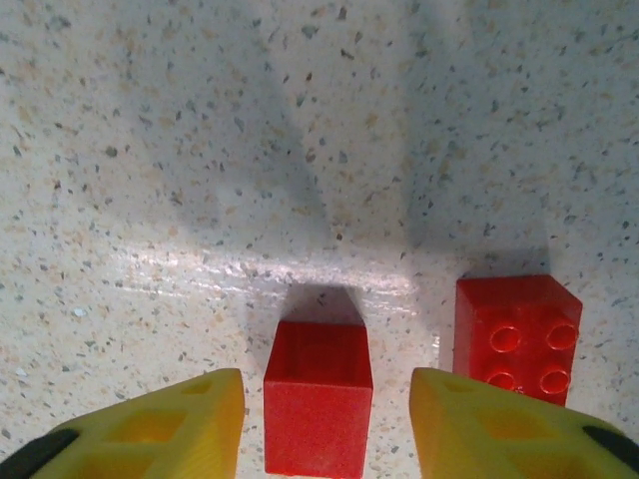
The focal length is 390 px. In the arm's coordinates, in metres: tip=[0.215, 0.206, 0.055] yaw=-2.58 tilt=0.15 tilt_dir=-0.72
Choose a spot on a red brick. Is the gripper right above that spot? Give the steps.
Red brick: at (318, 394)
Spot straight below the gripper: (331, 301)
Error right in the image: about -0.004 m
Error up in the image: about -0.015 m
Image right, in the arm's axes = (cos(yaw), sin(yaw)) = (cos(-2.58), sin(-2.58)) = (-0.846, -0.533)
Image up, in the arm's axes = (-sin(yaw), cos(yaw)) = (0.533, -0.846)
Move = error right * image right + error up * image up = -0.004 * (-0.846, -0.533) + (-0.015) * (0.533, -0.846) = (-0.005, 0.015) m
New position = tip + move = (0.215, 0.206) + (-0.005, 0.015) = (0.210, 0.221) m
Length of the move = sqrt((-0.005)^2 + 0.015^2) = 0.016 m
Lined up (within 0.02 m)? 0.016 < 0.02, so yes
